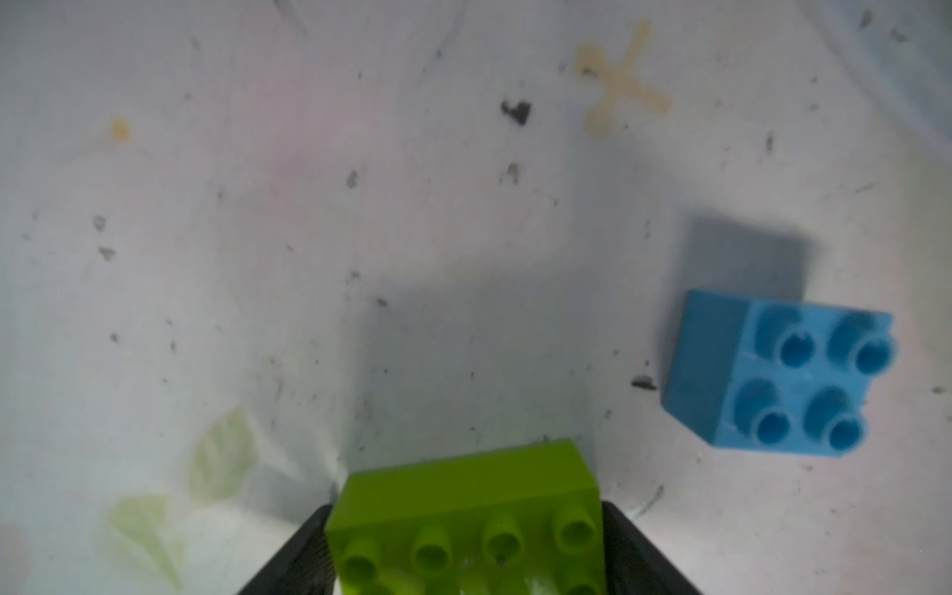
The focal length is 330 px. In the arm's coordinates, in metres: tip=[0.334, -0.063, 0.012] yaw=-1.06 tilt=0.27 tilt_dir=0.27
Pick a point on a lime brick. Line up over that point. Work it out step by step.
Lime brick: pixel (453, 477)
Where the gripper would land: (466, 507)
Error right in the picture ~ -0.003 m
Error up in the picture ~ 0.015 m
Picture right, in the arm's axes = (cos(yaw), sin(yaw)) = (cos(-1.06), sin(-1.06)) = (0.489, -0.872)
Picture up, in the arm's axes = (-sin(yaw), cos(yaw)) = (0.872, 0.489)
Move = error right * picture right + error up * picture up = -0.003 * (0.489, -0.872) + 0.015 * (0.872, 0.489) = (0.012, 0.010) m
Goal = tip + move = (0.334, -0.063) + (0.012, 0.010) = (0.346, -0.053) m
Distance to move = sqrt(0.012**2 + 0.010**2) = 0.016 m
Lined up before the move (within 0.02 m)? 0.016 < 0.02, so yes
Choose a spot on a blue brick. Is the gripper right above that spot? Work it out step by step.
Blue brick: pixel (777, 371)
Where the gripper would land: (466, 507)
Error right in the picture ~ 0.067 m
Error up in the picture ~ 0.044 m
Picture right, in the arm's axes = (cos(yaw), sin(yaw)) = (cos(-1.06), sin(-1.06)) = (0.489, -0.872)
Picture up, in the arm's axes = (-sin(yaw), cos(yaw)) = (0.872, 0.489)
Move = error right * picture right + error up * picture up = 0.067 * (0.489, -0.872) + 0.044 * (0.872, 0.489) = (0.071, -0.037) m
Goal = tip + move = (0.334, -0.063) + (0.071, -0.037) = (0.405, -0.100) m
Distance to move = sqrt(0.071**2 + (-0.037)**2) = 0.080 m
Lined up (within 0.02 m)? 0.080 >= 0.02, so no
